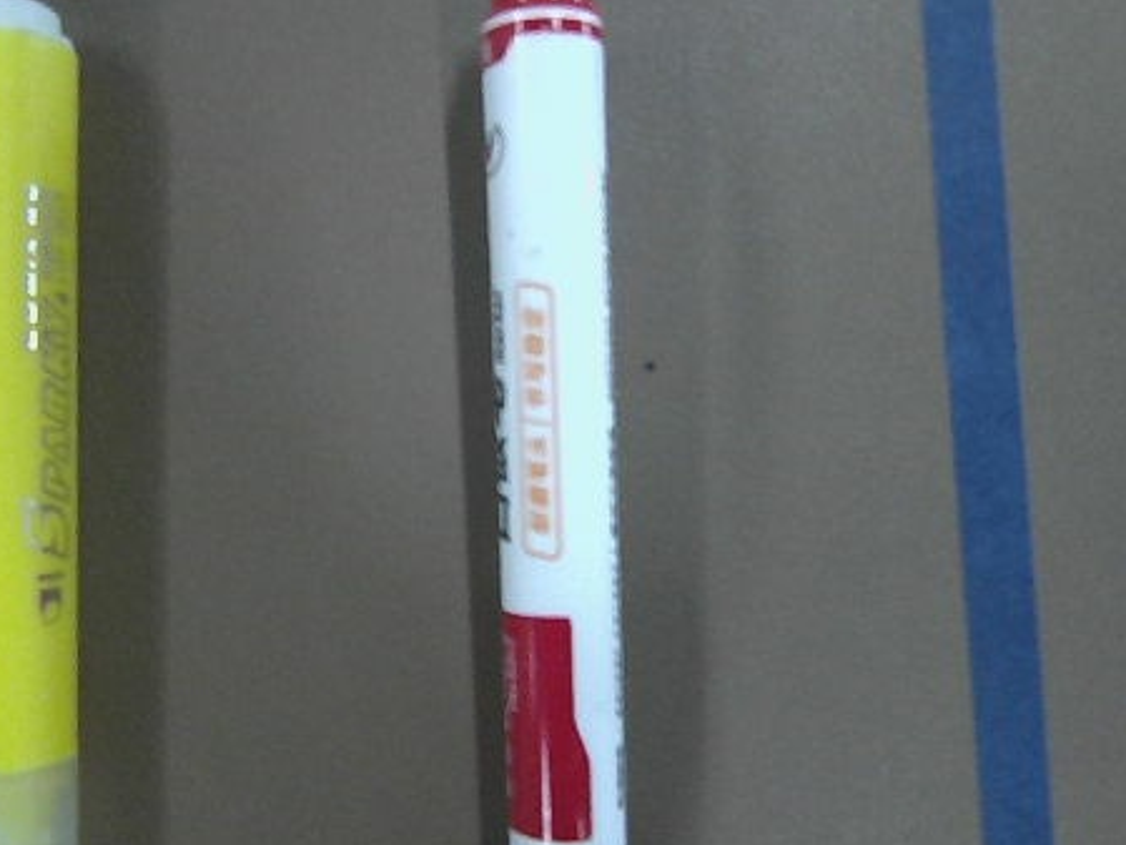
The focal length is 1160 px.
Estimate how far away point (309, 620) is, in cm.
15.9
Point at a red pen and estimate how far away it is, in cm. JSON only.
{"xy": [545, 26], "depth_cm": 14.2}
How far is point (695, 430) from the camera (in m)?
0.161
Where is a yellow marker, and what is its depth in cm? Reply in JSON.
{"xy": [16, 63], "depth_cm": 14.4}
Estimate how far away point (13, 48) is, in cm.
14.4
